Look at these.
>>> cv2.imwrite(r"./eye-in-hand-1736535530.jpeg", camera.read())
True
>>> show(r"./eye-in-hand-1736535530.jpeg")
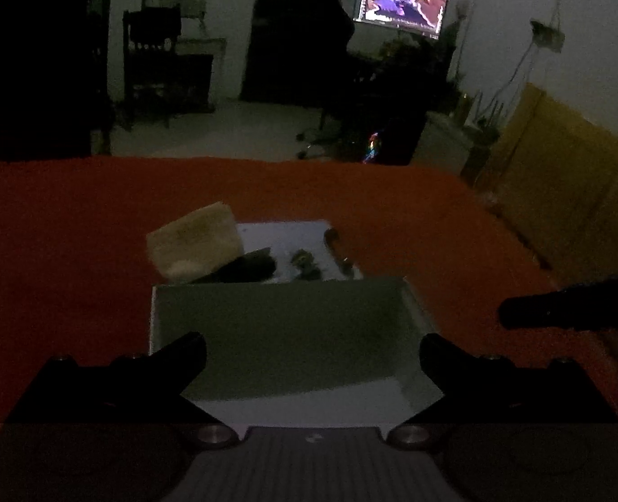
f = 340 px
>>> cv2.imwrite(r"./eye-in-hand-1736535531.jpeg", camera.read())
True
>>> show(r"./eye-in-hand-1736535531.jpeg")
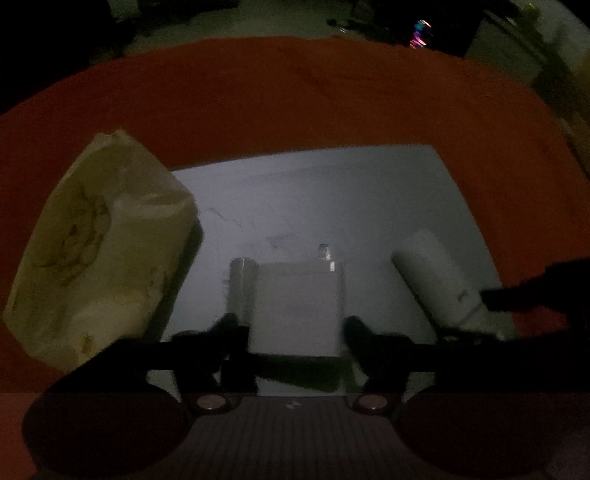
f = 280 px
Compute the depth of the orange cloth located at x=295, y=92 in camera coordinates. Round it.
About 34 cm
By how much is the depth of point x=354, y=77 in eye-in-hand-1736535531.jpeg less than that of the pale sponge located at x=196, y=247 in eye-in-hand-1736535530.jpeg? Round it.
14 cm
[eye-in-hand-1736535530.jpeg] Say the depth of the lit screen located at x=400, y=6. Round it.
About 161 cm
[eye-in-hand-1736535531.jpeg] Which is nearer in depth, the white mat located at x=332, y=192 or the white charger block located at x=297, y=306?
The white charger block
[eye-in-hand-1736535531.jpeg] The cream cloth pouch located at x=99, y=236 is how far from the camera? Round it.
About 15 cm
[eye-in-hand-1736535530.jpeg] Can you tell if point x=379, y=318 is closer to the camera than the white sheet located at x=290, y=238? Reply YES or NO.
YES
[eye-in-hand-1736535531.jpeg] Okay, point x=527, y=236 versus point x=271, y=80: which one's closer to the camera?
Point x=527, y=236
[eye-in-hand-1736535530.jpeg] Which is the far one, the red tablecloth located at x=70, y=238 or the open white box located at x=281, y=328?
The red tablecloth
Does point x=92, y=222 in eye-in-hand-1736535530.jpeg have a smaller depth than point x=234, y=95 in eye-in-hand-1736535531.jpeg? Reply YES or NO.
NO
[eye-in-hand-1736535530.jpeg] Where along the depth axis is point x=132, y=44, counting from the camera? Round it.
About 187 cm
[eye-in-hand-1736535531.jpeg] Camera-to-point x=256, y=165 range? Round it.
About 24 cm
